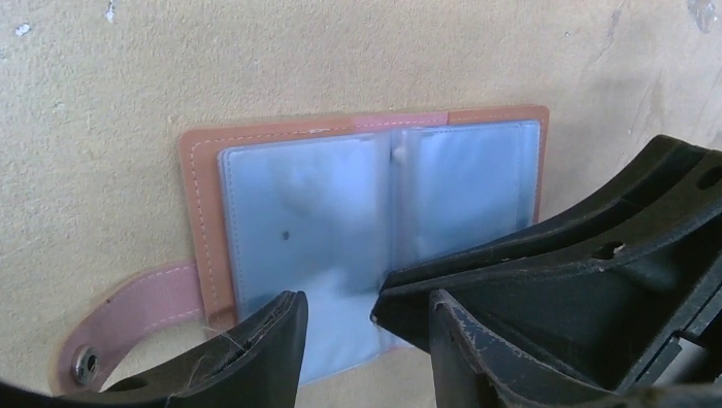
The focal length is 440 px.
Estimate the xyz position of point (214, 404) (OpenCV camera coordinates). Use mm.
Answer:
(-23, 31, 68)

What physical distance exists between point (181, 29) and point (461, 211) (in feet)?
0.404

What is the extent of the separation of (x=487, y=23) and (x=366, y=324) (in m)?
0.133

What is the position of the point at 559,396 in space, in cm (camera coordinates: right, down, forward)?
(2.9, 2.8, 6.0)

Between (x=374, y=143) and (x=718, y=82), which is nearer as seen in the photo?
(x=374, y=143)

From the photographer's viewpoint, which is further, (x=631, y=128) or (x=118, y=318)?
(x=631, y=128)

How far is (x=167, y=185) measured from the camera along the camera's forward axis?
0.140 meters

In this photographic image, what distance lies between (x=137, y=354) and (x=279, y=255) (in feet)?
0.184

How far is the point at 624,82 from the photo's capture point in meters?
0.233

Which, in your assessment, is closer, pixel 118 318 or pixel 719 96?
pixel 118 318

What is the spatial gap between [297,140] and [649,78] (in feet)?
0.693

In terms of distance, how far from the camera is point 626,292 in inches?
4.98

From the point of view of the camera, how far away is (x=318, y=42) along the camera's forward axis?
15.2 centimetres

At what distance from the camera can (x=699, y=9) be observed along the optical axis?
0.250 meters

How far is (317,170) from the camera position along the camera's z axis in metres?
0.155

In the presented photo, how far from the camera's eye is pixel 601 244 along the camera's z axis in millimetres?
129

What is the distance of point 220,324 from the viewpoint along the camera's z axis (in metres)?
0.158

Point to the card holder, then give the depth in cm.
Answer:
(358, 206), 16.6 cm
